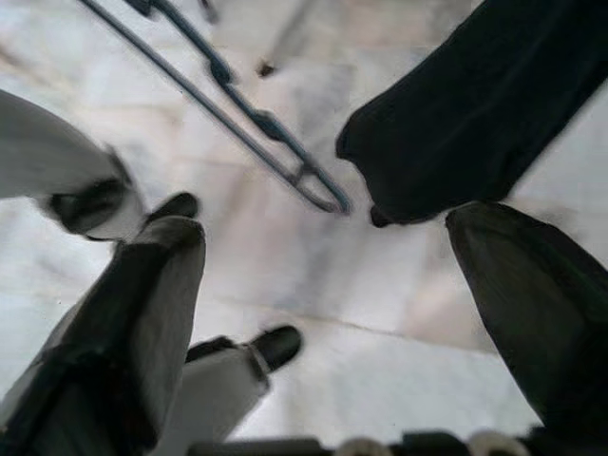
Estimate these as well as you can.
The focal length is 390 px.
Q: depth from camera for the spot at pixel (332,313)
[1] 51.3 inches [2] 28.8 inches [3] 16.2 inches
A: [2]
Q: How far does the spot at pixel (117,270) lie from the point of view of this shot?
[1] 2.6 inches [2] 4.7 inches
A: [1]
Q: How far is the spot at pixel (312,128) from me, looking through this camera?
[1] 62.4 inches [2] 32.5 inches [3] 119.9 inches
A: [2]
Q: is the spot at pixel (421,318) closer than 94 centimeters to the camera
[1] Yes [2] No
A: [1]
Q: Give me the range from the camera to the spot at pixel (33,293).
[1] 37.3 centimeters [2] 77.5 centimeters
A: [2]
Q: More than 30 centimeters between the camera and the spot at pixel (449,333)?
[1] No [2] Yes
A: [2]
